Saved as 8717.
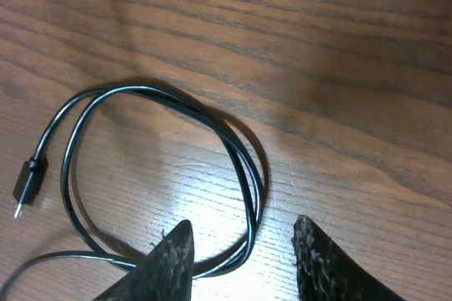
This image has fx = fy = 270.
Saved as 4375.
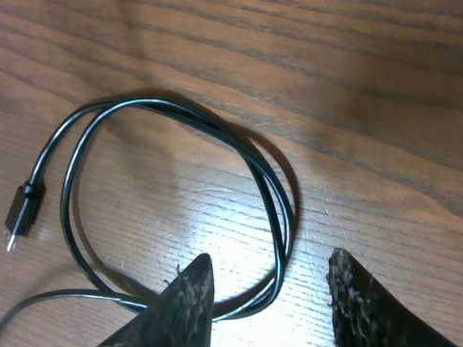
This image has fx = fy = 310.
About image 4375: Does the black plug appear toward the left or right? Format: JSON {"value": "left"}
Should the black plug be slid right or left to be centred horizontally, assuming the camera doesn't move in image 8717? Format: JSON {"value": "right"}
